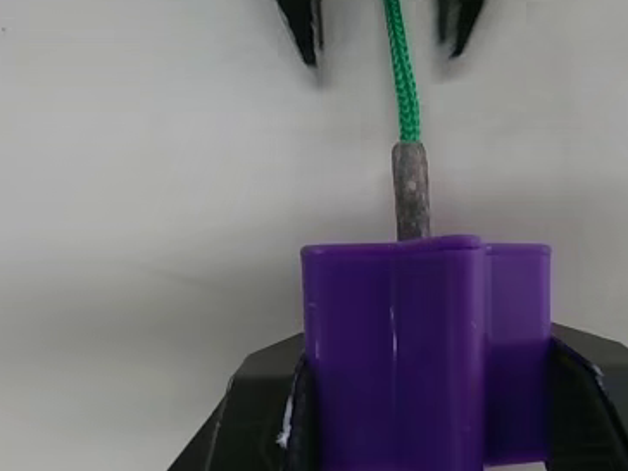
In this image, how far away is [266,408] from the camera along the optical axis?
0.239 feet

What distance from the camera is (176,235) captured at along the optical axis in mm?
106

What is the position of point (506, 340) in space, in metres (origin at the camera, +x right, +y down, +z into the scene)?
(0.024, 0.013, 0.082)

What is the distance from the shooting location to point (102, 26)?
0.11 m

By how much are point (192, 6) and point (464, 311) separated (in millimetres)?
66

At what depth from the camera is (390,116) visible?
107 mm

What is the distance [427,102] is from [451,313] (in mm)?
42

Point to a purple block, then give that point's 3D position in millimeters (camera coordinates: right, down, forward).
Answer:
(425, 359), at (13, 15, 79)

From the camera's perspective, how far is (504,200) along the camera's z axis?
4.12 inches

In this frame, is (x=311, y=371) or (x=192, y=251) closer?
(x=311, y=371)

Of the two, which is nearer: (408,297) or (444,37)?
(408,297)

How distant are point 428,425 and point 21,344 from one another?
0.208 feet

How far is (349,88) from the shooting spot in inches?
4.23

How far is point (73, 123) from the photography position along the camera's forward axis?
10.8 centimetres

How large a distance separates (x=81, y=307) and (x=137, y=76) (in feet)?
0.12

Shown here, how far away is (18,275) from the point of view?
4.15 inches

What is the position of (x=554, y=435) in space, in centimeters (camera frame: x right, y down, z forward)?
(3.0, 2.5, 8.1)
